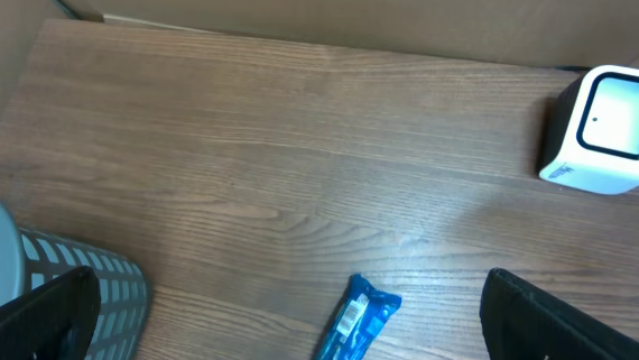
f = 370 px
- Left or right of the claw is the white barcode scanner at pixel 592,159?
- right
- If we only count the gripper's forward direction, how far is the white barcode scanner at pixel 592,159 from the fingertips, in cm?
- 27.9 cm
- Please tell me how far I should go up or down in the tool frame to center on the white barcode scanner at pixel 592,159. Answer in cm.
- 9.9 cm down
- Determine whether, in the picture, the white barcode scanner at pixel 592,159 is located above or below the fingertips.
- above
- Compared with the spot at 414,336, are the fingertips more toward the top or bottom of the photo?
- top
